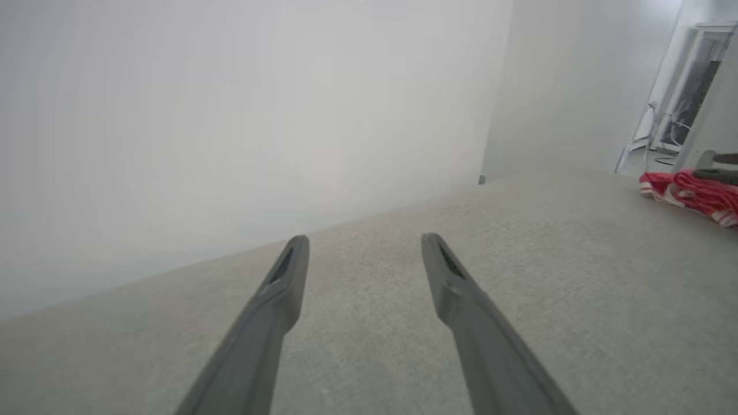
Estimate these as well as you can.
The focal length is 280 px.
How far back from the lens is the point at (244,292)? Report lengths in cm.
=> Approx. 26.6 cm.
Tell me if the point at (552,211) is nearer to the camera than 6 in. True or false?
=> False.
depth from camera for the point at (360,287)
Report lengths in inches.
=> Approx. 10.1 in.
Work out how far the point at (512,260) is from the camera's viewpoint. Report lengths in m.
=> Approx. 0.283 m.
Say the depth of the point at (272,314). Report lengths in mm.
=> Approx. 72 mm.
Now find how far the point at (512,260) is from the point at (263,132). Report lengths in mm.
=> Approx. 370 mm.
